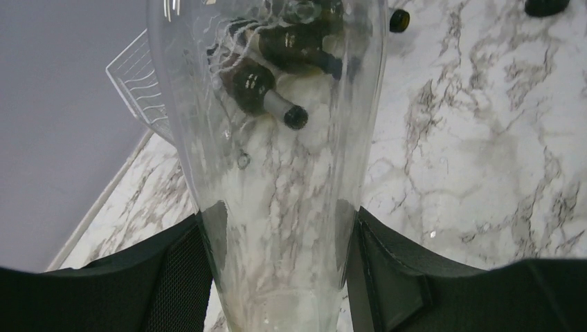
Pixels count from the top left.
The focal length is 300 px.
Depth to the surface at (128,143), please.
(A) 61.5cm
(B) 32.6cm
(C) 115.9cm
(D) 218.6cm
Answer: A
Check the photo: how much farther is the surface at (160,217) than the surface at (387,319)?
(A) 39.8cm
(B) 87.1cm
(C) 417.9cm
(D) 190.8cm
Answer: A
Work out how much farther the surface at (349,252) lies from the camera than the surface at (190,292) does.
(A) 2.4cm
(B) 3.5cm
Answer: A
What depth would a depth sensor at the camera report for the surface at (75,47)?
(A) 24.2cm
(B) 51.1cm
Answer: B
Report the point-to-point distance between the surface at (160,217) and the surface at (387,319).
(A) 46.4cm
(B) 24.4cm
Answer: A
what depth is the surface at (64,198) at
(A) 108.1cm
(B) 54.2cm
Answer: B
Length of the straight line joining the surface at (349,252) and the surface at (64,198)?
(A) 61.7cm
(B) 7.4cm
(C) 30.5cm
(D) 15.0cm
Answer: A
